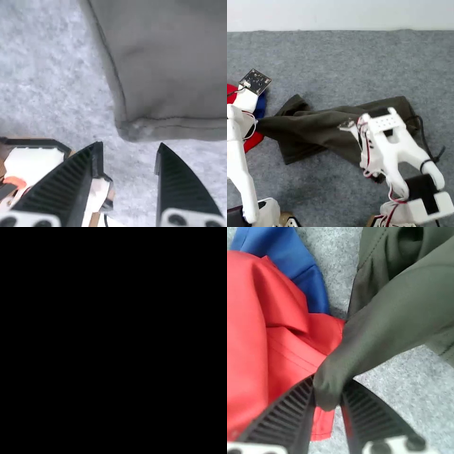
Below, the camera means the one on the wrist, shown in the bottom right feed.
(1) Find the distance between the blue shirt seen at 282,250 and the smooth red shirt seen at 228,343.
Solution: Around 12.0cm.
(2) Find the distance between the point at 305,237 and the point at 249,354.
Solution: Around 13.3cm.
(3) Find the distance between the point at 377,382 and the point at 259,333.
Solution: Around 12.7cm.
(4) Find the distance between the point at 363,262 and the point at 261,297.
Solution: Around 8.6cm.
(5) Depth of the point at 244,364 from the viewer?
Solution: 11.9cm.
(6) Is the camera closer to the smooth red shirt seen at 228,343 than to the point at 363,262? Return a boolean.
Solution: true
